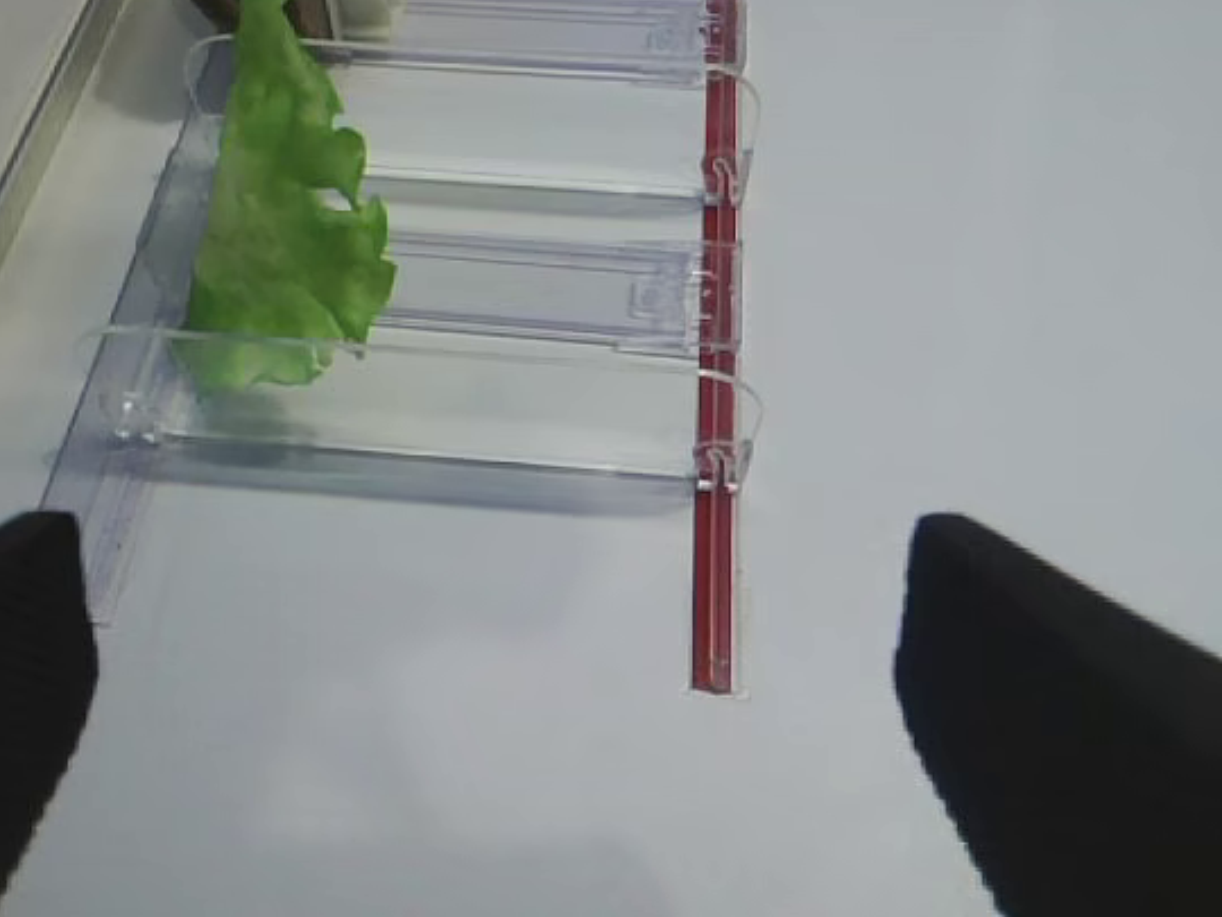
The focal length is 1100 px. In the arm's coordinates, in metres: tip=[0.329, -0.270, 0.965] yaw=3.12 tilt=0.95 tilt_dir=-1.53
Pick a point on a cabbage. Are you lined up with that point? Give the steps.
Cabbage: pixel (284, 216)
Going straight down, the gripper lands at: (555, 821)
Error right in the image ≈ -0.064 m
Error up in the image ≈ 0.134 m
Image right, in the arm's axes = (cos(yaw), sin(yaw)) = (cos(3.12), sin(3.12)) = (-1.000, 0.022)
Image up, in the arm's axes = (-sin(yaw), cos(yaw)) = (-0.022, -1.000)
Move = error right · image right + error up · image up = -0.064 · (-1.000, 0.022) + 0.134 · (-0.022, -1.000) = (0.061, -0.135) m
Target = tip + move = (0.329, -0.270) + (0.061, -0.135) = (0.390, -0.405) m
Length of the move = √(0.061² + (-0.135)²) = 0.148 m
Lined up (within 0.02 m)? 0.148 ≥ 0.02, so no
